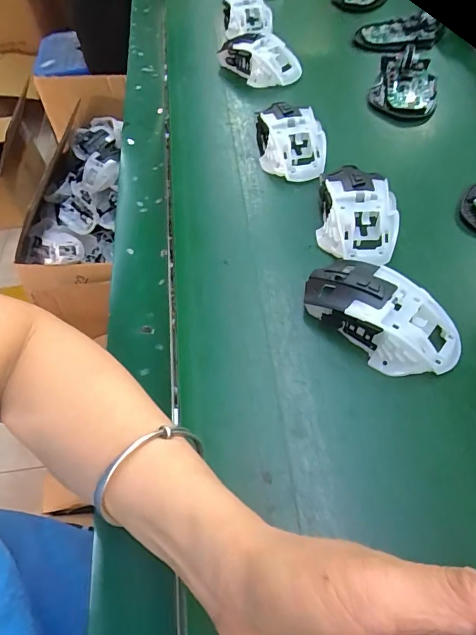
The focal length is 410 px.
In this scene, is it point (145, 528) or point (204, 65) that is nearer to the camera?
point (145, 528)

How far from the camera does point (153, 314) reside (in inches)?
12.97

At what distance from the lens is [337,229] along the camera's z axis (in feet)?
1.107

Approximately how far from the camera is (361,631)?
133 millimetres

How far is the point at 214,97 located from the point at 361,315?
0.365 m

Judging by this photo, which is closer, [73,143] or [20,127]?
[73,143]

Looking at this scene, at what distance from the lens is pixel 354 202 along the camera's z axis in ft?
1.105

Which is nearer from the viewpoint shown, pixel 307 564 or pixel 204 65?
pixel 307 564

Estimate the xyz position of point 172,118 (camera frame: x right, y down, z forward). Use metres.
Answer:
(-0.077, -0.236, 0.485)

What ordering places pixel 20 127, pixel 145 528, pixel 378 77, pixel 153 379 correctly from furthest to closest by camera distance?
pixel 20 127 > pixel 378 77 > pixel 153 379 > pixel 145 528

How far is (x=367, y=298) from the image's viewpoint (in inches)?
11.16

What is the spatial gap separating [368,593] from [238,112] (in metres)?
0.473

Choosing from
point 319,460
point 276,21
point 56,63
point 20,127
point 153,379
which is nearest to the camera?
point 319,460

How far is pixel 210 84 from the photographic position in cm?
52.0

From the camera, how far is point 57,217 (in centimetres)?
86.3

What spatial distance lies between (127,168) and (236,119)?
137mm

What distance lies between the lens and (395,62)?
18.68 inches

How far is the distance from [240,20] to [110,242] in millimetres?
503

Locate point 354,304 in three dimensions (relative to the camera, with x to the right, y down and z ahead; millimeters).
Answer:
(80, -9, 284)

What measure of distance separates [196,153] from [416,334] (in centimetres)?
30.3

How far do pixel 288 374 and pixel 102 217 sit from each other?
0.686 meters

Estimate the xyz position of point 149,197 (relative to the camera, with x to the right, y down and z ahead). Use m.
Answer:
(-0.087, -0.118, 0.405)

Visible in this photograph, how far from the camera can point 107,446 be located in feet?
0.699
